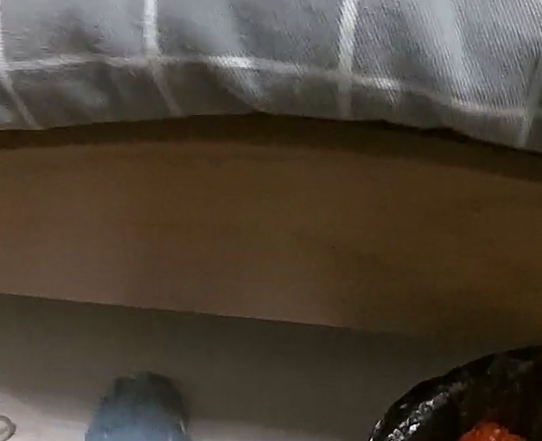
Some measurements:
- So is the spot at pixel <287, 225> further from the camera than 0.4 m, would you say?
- no
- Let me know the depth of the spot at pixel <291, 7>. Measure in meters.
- approximately 0.11 m
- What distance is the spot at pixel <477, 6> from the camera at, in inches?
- approximately 4 in
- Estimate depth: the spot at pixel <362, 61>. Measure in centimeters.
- approximately 11 cm
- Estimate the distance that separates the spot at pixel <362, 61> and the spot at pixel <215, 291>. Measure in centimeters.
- approximately 19 cm
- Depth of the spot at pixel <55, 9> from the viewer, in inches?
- approximately 5 in
